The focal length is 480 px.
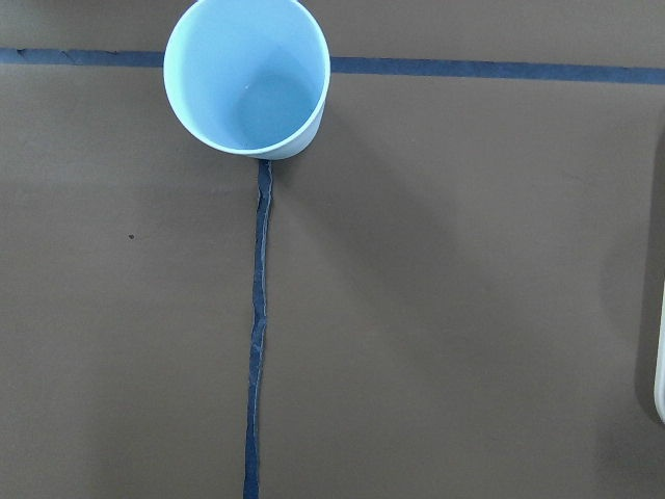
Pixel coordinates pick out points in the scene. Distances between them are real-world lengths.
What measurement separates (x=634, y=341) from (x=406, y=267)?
14.7 cm

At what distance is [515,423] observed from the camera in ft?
0.990

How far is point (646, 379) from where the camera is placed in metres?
0.297

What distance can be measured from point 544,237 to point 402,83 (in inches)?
5.10

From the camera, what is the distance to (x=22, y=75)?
1.020 ft

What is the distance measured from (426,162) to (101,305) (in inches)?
8.93

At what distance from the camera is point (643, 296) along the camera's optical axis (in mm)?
296

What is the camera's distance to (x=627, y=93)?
0.964 feet

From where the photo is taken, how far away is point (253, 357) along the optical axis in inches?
12.16

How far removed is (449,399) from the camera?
0.303m

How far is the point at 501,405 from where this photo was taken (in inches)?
11.89

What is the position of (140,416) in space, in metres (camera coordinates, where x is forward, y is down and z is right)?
(0.313, 0.106, -0.125)

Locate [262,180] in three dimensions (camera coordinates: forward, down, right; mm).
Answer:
(306, -46, -45)

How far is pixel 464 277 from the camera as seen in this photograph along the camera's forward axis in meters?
0.301

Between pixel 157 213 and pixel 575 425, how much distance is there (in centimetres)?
29.5

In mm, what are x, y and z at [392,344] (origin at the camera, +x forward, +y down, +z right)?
(304, 58, 37)

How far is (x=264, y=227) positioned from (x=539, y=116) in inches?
7.21

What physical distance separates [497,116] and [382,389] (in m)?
0.184
